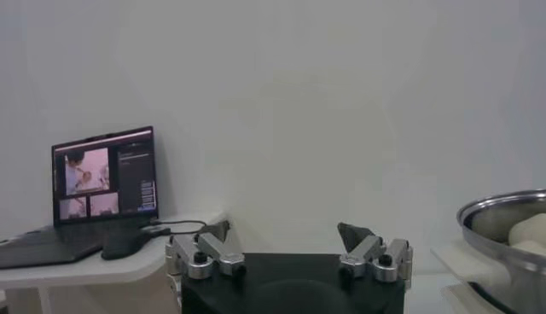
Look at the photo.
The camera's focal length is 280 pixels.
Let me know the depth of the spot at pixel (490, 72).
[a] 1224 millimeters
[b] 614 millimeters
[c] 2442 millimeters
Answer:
b
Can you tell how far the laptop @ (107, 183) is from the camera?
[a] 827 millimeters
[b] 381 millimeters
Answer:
a
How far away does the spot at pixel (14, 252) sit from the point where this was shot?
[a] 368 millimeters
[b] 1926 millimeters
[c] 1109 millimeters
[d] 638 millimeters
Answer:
d
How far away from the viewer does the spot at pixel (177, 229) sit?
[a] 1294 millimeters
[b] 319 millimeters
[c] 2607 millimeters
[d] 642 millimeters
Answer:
d
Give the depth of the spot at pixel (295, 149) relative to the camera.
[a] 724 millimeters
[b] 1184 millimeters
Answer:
a
